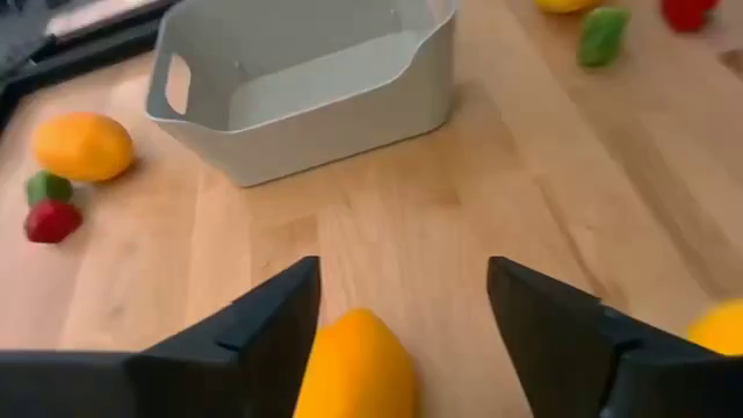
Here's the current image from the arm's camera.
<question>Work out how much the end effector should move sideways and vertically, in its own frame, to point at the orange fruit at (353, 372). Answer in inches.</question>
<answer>0.7 in to the left, then 2.1 in down</answer>
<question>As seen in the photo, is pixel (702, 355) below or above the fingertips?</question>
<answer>below</answer>
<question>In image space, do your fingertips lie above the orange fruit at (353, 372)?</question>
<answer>yes</answer>
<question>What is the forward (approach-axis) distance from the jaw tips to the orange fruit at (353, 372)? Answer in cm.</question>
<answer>2.1 cm</answer>
